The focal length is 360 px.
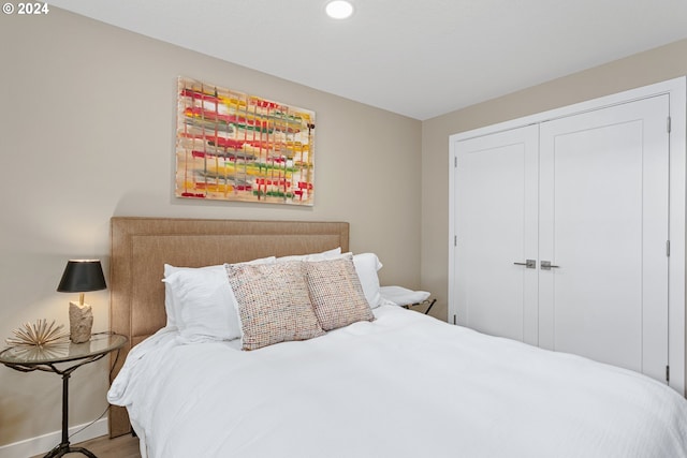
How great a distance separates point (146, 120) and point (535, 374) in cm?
249

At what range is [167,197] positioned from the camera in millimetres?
2295

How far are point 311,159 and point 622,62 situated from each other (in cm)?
230

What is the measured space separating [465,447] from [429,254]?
113 inches

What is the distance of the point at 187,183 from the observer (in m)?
2.34

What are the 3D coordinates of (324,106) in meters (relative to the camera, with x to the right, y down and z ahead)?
(-0.16, -1.05, 3.04)

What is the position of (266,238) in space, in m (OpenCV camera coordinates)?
(-0.56, 0.07, 2.61)

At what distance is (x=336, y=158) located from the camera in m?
3.13

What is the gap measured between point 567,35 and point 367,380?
2.31 meters

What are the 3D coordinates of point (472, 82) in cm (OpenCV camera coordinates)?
(103, -117, 284)

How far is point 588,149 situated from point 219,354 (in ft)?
9.18

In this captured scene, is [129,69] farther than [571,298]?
No

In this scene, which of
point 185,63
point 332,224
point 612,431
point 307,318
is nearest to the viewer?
point 612,431

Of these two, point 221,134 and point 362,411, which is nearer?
point 362,411

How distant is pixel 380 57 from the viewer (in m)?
2.45

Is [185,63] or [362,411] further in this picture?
[185,63]

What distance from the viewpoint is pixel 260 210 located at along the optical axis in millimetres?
2689

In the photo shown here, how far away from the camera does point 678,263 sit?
2.22m

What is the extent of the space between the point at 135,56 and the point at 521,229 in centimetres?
307

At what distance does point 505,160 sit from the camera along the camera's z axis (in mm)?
3105

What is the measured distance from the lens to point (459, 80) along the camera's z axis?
2.82 meters

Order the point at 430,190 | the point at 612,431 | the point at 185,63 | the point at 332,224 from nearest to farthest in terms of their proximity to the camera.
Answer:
the point at 612,431
the point at 185,63
the point at 332,224
the point at 430,190

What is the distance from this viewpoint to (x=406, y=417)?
42.9 inches
